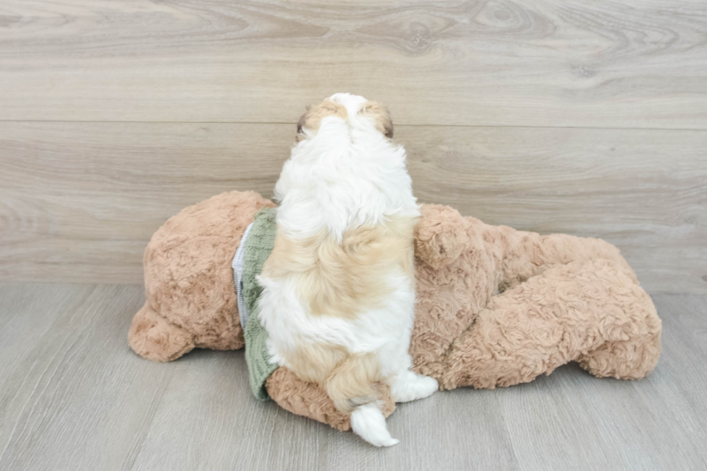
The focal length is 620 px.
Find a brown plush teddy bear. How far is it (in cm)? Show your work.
Position in the image: (457, 303)
Edge pixels: (146, 288), (659, 321)
Span in pixels = √((659 - 146)² + (321 - 288)²) = 514 px
True span ≈ 45.5 cm
Distance = focal length · true span / span in pixels = 620 · 45.5 / 514 = 54.9 cm
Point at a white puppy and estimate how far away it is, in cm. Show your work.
Position in the image: (345, 263)
Edge pixels: (339, 93), (353, 430)
Span in pixels = √((353 - 339)² + (430 - 93)²) = 337 px
True span ≈ 25.9 cm
Distance = focal length · true span / span in pixels = 620 · 25.9 / 337 = 47.6 cm
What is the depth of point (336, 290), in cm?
46.8
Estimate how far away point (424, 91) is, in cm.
60.2
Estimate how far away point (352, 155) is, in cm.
48.2
